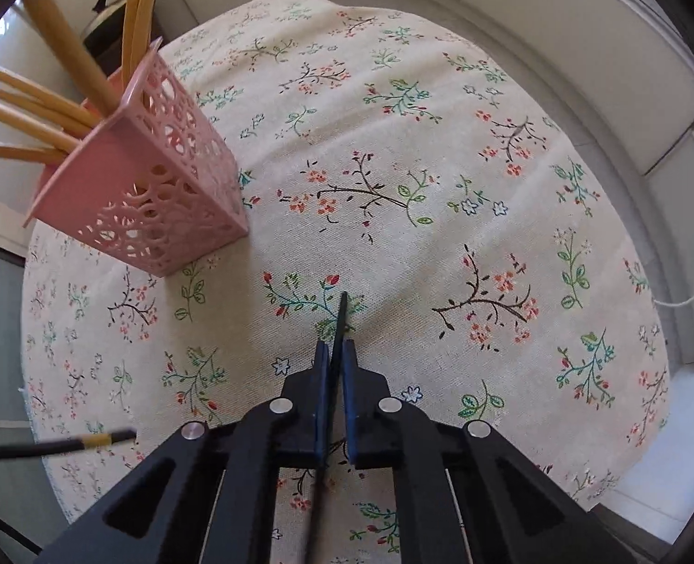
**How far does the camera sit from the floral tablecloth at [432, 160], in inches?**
5.8

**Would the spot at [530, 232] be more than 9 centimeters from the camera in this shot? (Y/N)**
Y

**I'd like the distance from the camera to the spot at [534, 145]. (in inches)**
5.5

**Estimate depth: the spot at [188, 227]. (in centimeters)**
12.2

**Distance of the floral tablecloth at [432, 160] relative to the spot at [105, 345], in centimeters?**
25.3

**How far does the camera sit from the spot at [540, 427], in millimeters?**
104

